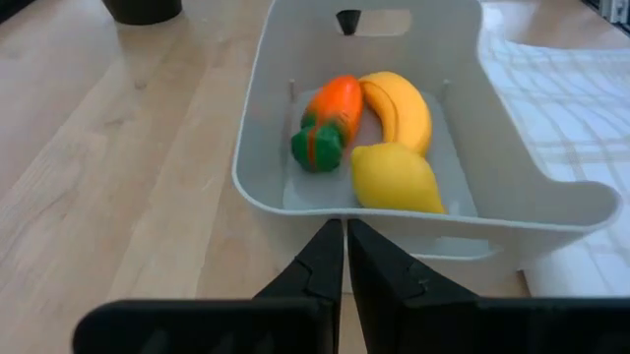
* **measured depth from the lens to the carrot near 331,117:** 207 mm
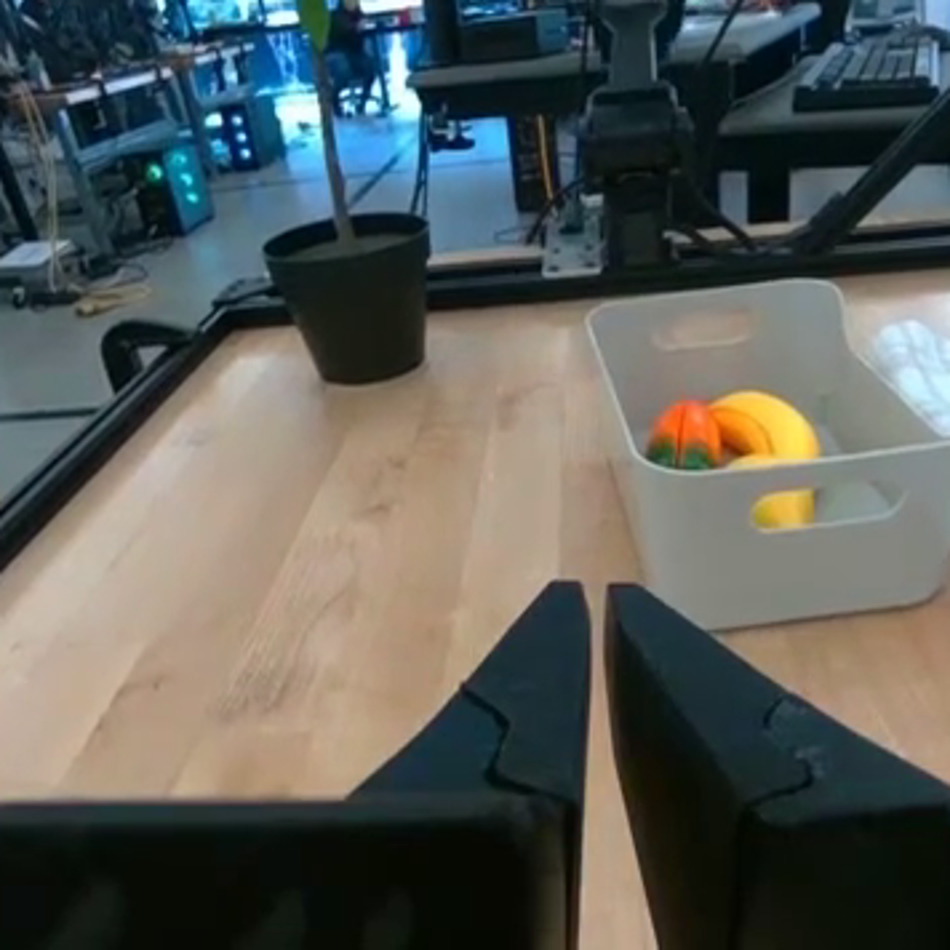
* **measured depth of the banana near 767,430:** 433 mm
